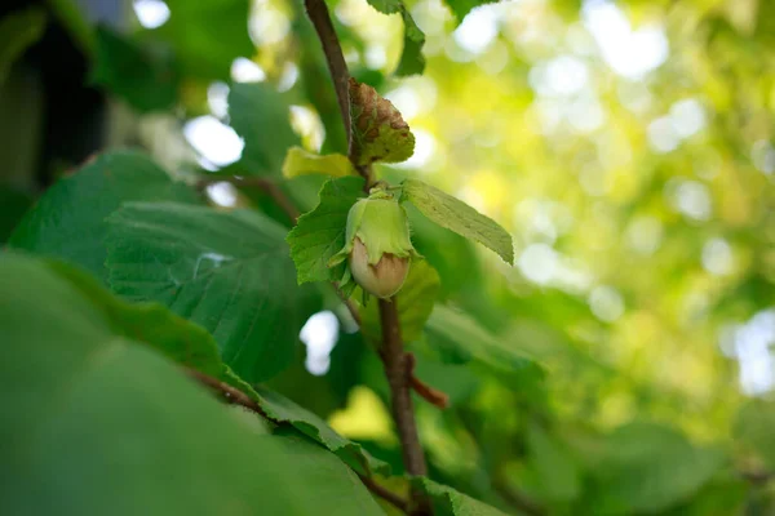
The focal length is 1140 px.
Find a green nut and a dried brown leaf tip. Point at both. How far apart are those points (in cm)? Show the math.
Green nut: pixel (377, 245), depth: about 27.6 cm
Dried brown leaf tip: pixel (377, 128), depth: about 28.8 cm
Difference in the image plane: about 3.0 cm
Depth difference = 28.8 - 27.6 = 1.2 cm
Distance = sqrt(difference in the image plane^2 + depth difference^2) = sqrt(3.0^2 + 1.2^2) = 3.2 cm
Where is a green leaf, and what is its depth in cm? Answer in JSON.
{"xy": [215, 277], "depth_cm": 33.9}
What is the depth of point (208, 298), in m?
0.335
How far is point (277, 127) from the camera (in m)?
0.451
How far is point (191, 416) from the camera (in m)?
0.199
